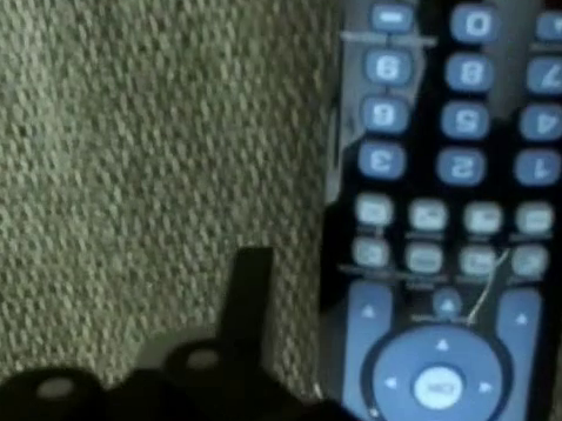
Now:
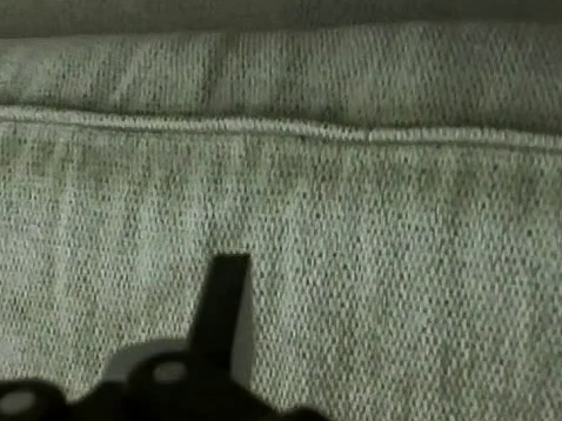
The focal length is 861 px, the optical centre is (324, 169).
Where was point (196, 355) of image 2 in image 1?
on the gripper
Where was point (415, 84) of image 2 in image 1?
out of view
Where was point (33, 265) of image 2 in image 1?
out of view
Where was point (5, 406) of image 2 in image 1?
on the gripper
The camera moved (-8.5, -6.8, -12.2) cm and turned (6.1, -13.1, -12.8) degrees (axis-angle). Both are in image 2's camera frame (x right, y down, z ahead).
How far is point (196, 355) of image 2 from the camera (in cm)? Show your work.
In image 1: it moves with the camera, so can't triangulate
Estimated depth ≈ 11.9 cm
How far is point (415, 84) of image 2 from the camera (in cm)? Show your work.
In image 1: out of view, so can't triangulate
Estimated depth ≈ 35.1 cm
